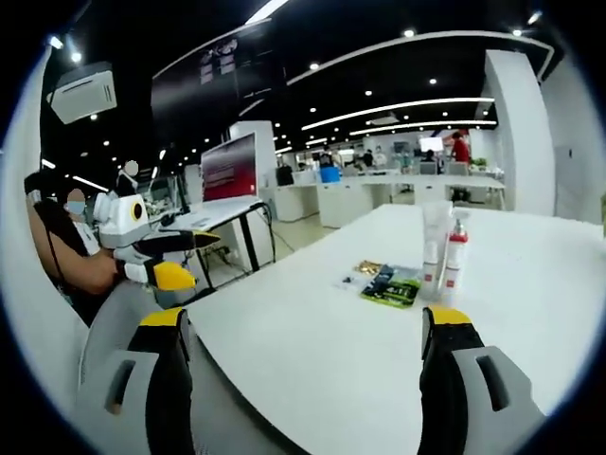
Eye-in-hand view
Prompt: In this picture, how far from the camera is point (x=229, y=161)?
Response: 67.9 cm

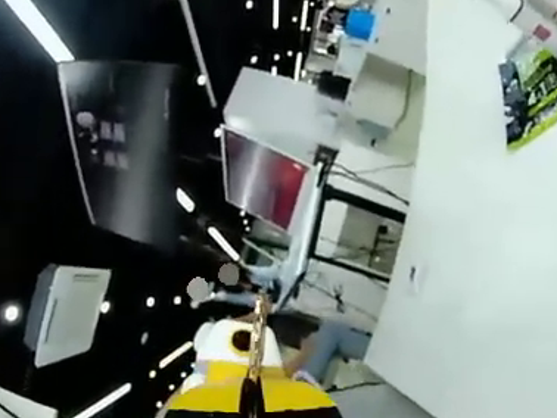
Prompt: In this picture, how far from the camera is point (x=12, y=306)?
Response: 181.3 cm

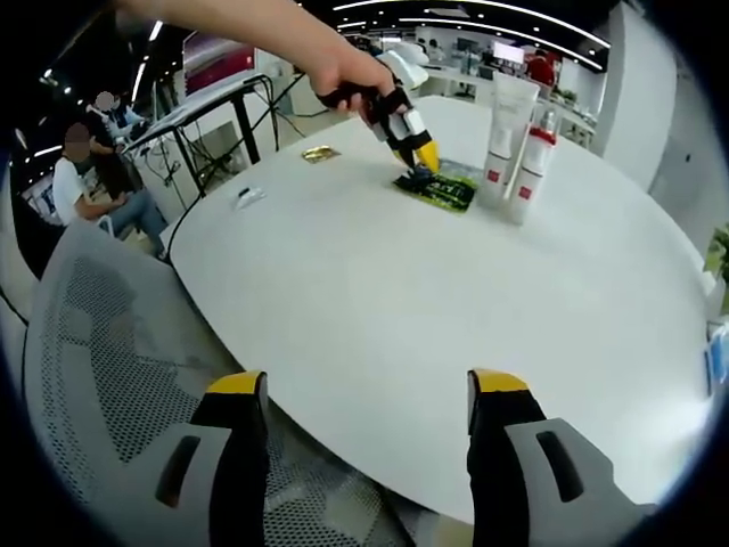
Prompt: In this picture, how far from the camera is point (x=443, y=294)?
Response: 21.9 cm

